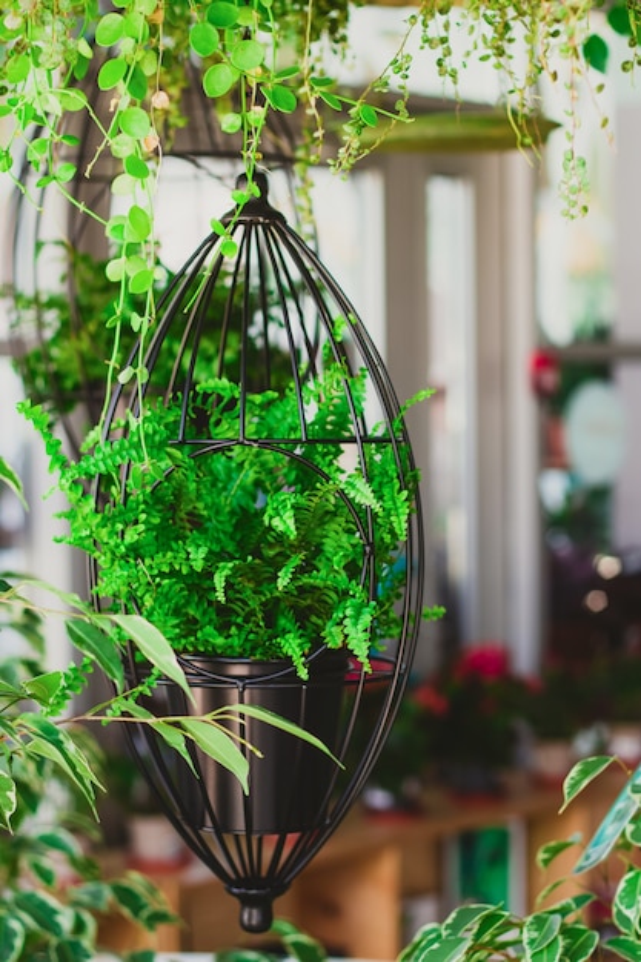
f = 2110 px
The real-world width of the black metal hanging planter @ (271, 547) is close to 22 cm.
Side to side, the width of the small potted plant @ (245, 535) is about 28 cm.
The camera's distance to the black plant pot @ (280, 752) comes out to 139 cm.
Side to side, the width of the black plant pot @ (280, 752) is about 13 cm.
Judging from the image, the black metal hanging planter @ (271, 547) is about 49 cm long.
